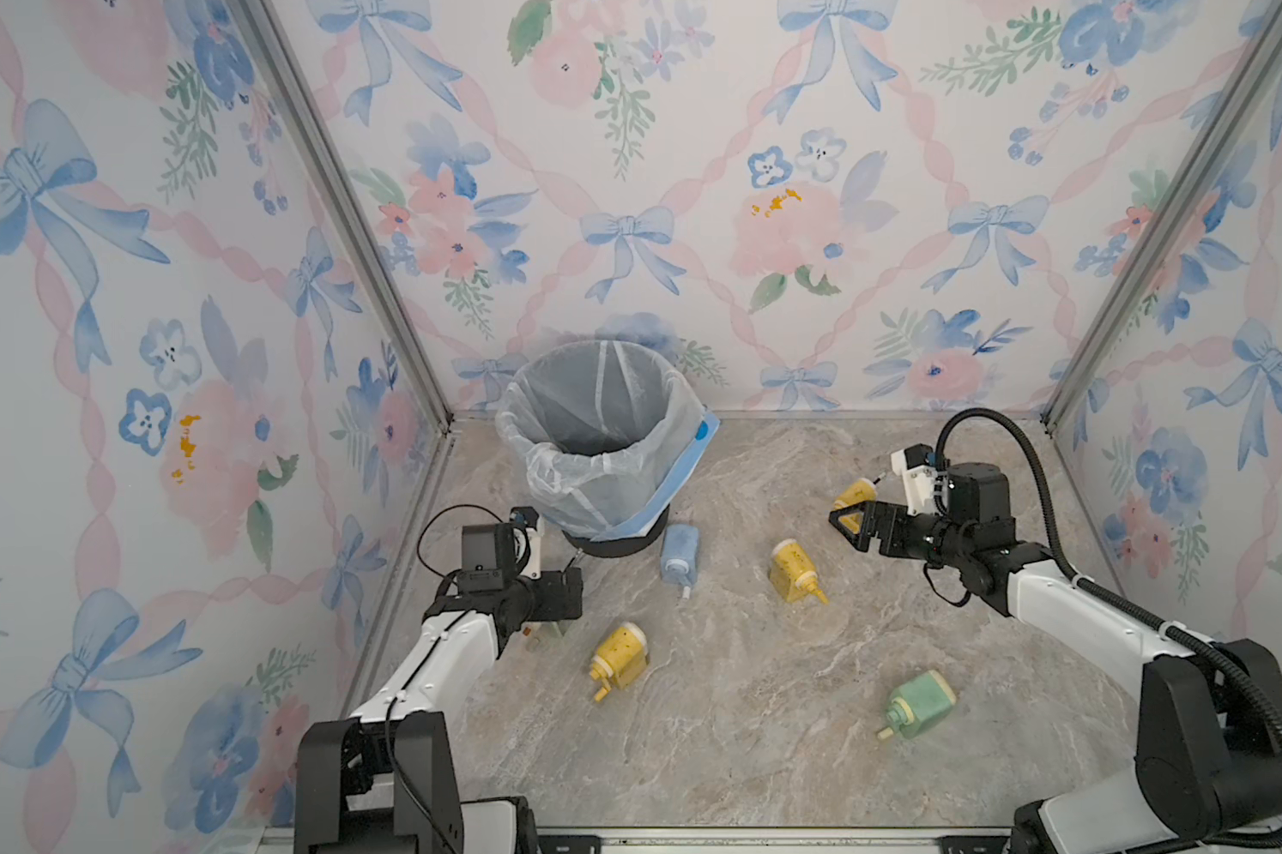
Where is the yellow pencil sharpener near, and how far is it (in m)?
(620, 660), 0.848 m
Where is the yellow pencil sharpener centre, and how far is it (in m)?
(792, 572), 0.932 m
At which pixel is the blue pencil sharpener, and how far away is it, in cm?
(681, 544), 95.9 cm
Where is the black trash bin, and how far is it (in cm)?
(603, 550), 103.4 cm
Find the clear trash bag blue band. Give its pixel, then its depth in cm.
(613, 430), 103.1 cm
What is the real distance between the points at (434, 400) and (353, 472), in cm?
26.3
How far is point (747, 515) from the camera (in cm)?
109.0
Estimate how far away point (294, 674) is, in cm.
83.7
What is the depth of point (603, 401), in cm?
100.5
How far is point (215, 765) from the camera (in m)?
0.699
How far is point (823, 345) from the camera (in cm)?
114.8
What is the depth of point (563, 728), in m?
0.865
